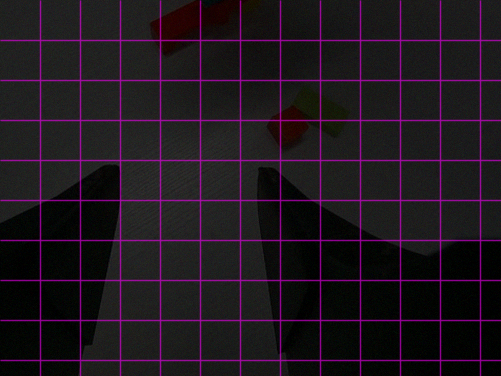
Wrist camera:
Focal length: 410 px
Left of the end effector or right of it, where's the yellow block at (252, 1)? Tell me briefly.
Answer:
Compared with the jaws, the yellow block at (252, 1) is off to the right.
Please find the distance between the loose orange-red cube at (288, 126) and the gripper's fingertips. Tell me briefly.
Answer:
Straight-line range from the fingertips to the loose orange-red cube at (288, 126): 22.8 cm.
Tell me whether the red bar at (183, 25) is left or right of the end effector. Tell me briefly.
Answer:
Aligning the TCP with the red bar at (183, 25) requires a shift to the left.
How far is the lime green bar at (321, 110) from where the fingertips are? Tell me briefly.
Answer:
Measured from the fingertips, the lime green bar at (321, 110) is 26.0 cm away.
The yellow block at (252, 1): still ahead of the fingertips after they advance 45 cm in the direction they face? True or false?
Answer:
false
